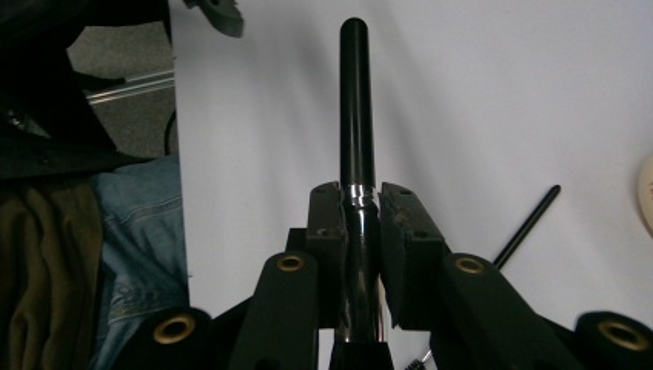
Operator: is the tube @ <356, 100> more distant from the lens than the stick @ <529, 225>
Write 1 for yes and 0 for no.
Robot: 0
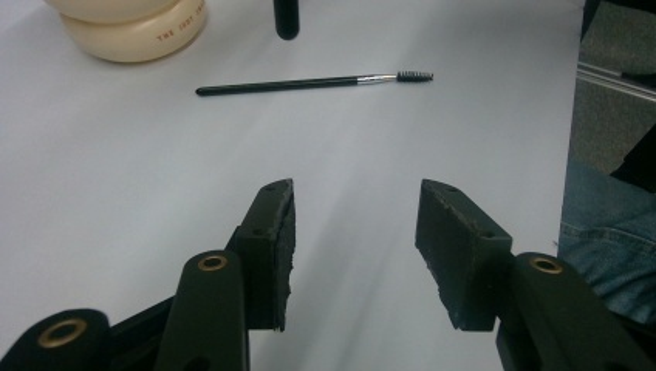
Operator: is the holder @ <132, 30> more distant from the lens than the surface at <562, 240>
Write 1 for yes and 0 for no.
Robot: 0
